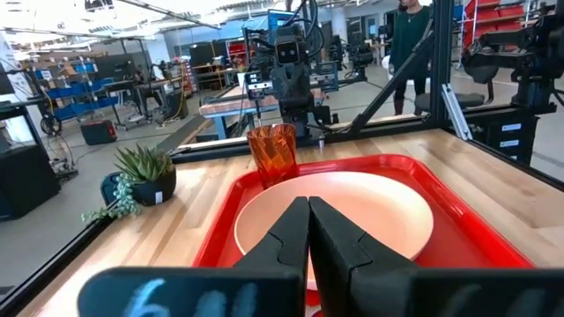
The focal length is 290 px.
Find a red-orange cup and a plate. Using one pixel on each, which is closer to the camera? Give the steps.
Red-orange cup: at (270, 139), depth ~ 49.8 cm
Plate: at (386, 208), depth ~ 41.5 cm
Comparison: 41.5 < 49.8
Closer: plate
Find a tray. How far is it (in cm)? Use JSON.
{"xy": [467, 245], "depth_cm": 34.0}
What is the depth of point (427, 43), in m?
0.665
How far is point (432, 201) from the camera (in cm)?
43.9
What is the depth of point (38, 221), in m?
2.656
